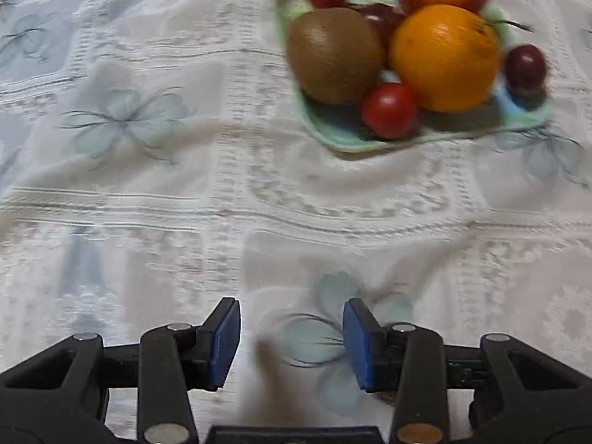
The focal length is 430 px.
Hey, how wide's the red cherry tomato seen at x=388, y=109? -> About 3 cm
